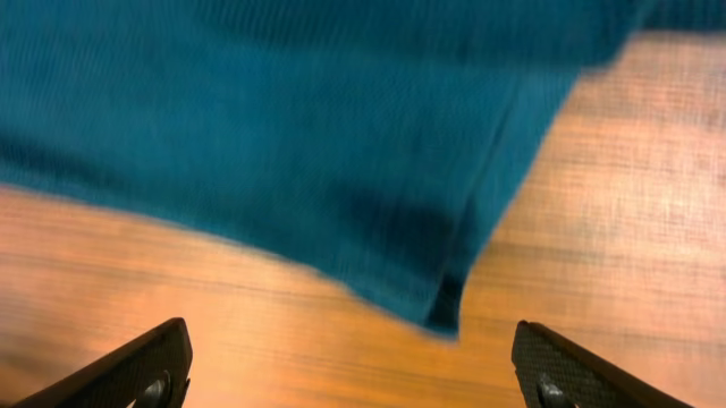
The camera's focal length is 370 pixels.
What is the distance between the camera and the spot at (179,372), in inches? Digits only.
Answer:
3.5
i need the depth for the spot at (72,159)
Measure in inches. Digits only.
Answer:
4.6
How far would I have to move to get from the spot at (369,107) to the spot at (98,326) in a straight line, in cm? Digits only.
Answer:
18.4
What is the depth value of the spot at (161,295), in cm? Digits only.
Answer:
15.4
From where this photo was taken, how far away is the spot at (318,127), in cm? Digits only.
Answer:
9.5
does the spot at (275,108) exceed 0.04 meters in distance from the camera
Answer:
Yes
